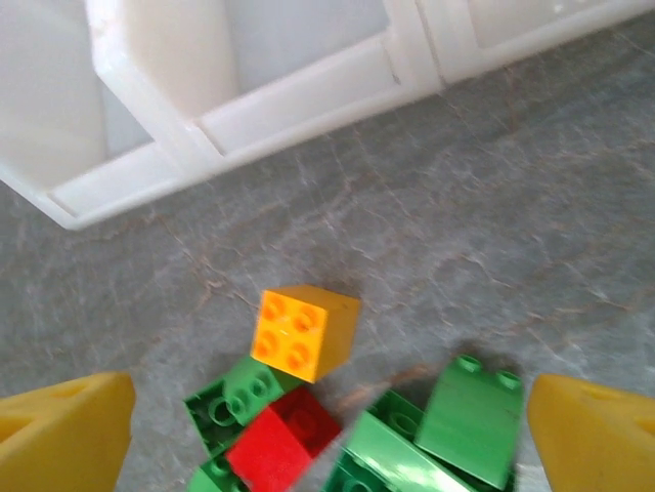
closer one (the point at (102, 152), the point at (222, 133)) ... the point at (222, 133)
the orange brick near (304, 329) observed depth ... 0.17 m
the point at (87, 349) camera range ... 0.29 m
the point at (334, 170) depth ... 0.21 m
the point at (229, 452) depth value ... 0.19 m
distance camera to the point at (288, 458) ... 0.18 m
the point at (176, 51) distance from lens ... 0.20 m
